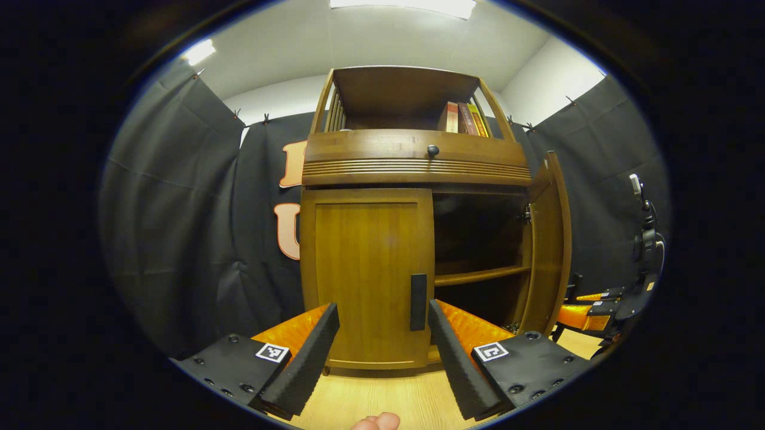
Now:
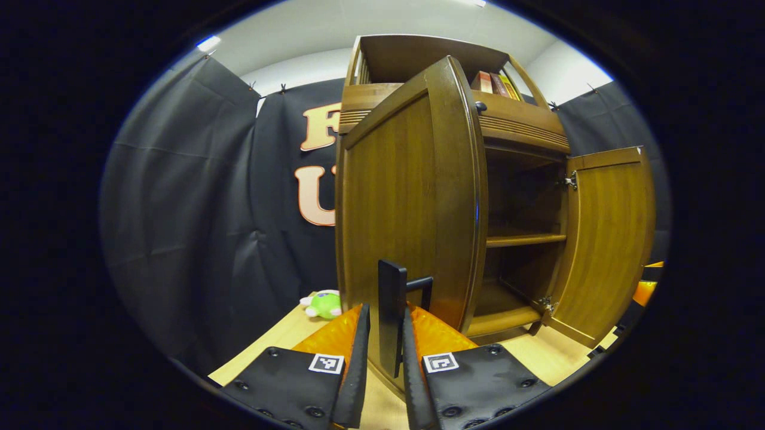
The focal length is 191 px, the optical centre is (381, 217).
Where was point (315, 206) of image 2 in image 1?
[292, 242]
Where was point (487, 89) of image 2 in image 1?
[453, 123]
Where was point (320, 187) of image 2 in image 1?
[297, 224]
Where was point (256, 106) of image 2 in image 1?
[240, 135]
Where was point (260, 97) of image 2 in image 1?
[245, 126]
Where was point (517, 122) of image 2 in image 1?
[471, 161]
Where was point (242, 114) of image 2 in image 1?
[227, 144]
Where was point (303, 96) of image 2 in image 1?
[284, 129]
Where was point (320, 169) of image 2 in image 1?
[297, 207]
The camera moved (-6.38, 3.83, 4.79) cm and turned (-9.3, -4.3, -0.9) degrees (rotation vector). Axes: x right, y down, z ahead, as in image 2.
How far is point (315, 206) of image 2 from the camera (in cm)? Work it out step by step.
Match in image 1: (292, 242)
Lens distortion: small
With the camera's turn undone = (292, 242) rotated by (9.3, 4.3, 0.9) degrees = (309, 209)
Parallax in x = 309 - 315 = -6 px, too small to triangulate
Estimated depth ≈ 87.6 cm
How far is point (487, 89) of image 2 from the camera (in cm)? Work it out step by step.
Match in image 1: (453, 123)
Lens distortion: too large to triangulate
Estimated depth ≈ 44.4 cm
